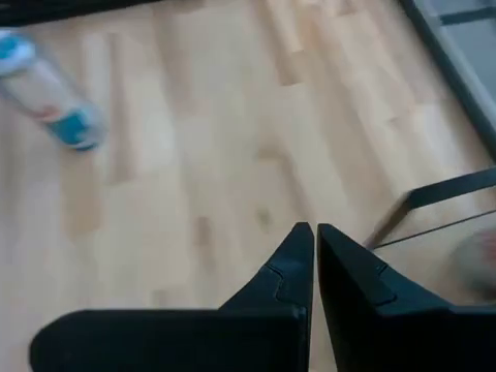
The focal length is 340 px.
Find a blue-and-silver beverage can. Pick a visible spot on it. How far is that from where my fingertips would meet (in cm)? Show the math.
Where the fingertips would meet: at (322, 240), depth ≈ 10.9 cm
Blue-and-silver beverage can: at (7, 60), depth ≈ 27.8 cm
Forward = object depth − fingertip depth = 27.8 − 10.9 = 16.9 cm
Right of the fingertips ≈ -24.6 cm
Down from the fingertips ≈ -12.1 cm
Straight-line distance = √(forward² + right² + down²) = √(16.9² + (-24.6)² + (-12.1)²) = 32.2 cm
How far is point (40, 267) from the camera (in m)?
0.34
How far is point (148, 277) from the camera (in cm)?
33.9
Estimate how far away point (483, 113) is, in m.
0.41
